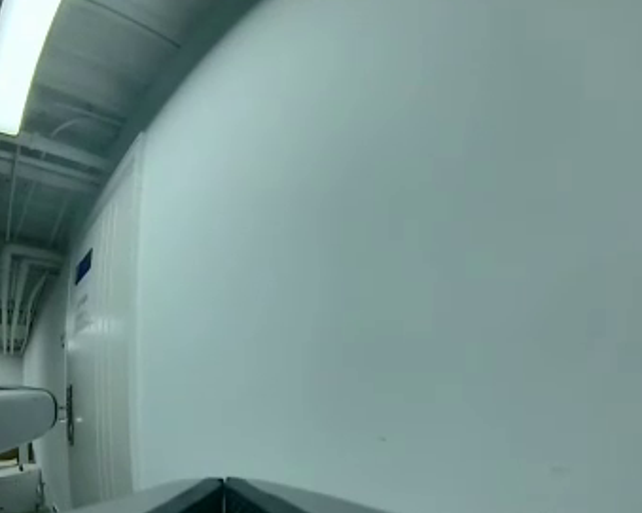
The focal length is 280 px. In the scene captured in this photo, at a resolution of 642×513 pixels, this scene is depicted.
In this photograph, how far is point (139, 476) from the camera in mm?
474

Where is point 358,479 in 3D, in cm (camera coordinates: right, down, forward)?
(6.1, 25.0, 27.7)

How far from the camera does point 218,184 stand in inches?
22.94

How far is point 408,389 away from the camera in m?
0.291

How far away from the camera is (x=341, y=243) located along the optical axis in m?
0.390

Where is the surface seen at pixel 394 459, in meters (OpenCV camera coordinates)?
(0.094, 0.209, 0.269)

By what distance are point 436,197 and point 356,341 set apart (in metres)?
0.187

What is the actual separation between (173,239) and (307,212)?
1.252 feet

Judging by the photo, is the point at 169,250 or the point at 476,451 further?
the point at 169,250

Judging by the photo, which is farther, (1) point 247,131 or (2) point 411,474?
(1) point 247,131

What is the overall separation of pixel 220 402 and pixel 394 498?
1.019ft

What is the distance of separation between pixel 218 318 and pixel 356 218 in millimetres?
285

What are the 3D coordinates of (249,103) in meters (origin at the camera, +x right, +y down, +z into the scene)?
(-0.135, -0.337, 0.606)

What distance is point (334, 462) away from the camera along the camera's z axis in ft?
0.977

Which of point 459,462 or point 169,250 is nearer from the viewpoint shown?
point 459,462

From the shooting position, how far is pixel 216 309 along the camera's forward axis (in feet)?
1.585

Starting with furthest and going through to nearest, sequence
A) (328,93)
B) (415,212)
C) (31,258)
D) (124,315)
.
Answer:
(31,258), (124,315), (328,93), (415,212)

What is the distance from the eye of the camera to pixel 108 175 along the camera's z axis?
1139 mm

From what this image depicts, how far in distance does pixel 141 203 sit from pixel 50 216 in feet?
4.133

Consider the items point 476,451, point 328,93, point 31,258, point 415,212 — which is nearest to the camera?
point 476,451

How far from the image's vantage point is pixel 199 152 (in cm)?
67.0

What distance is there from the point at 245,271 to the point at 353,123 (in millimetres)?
280

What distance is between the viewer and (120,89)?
1.092 meters
